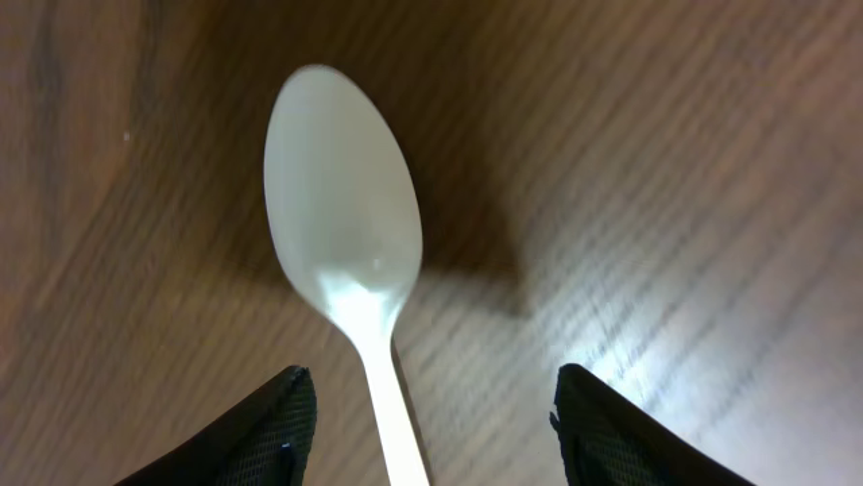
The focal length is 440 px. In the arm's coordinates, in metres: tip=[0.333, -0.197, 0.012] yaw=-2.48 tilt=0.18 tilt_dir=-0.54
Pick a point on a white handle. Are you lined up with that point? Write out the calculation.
White handle: at (402, 458)
Spot straight below the gripper: (433, 349)
Offset right in the picture ≈ -0.008 m
Offset up in the picture ≈ -0.036 m
Picture right, in the arm's axes = (cos(yaw), sin(yaw)) = (cos(-2.48), sin(-2.48)) = (-0.789, -0.614)
Picture up, in the arm's axes = (-sin(yaw), cos(yaw)) = (0.614, -0.789)
Move = offset right × picture right + offset up × picture up = -0.008 × (-0.789, -0.614) + (-0.036) × (0.614, -0.789) = (-0.016, 0.033) m
Goal = tip + move = (0.333, -0.197) + (-0.016, 0.033) = (0.317, -0.164) m
Length of the move = √((-0.016)² + 0.033²) = 0.037 m
Lined up (within 0.02 m)? 0.037 ≥ 0.02, so no
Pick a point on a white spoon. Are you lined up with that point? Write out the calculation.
White spoon: at (343, 213)
Spot straight below the gripper: (433, 349)
Offset right in the picture ≈ -0.022 m
Offset up in the picture ≈ 0.037 m
Picture right, in the arm's axes = (cos(yaw), sin(yaw)) = (cos(-2.48), sin(-2.48)) = (-0.789, -0.614)
Picture up, in the arm's axes = (-sin(yaw), cos(yaw)) = (0.614, -0.789)
Move = offset right × picture right + offset up × picture up = -0.022 × (-0.789, -0.614) + 0.037 × (0.614, -0.789) = (0.040, -0.016) m
Goal = tip + move = (0.333, -0.197) + (0.040, -0.016) = (0.373, -0.213) m
Length of the move = √(0.040² + (-0.016)²) = 0.043 m
Lined up (within 0.02 m)? 0.043 ≥ 0.02, so no
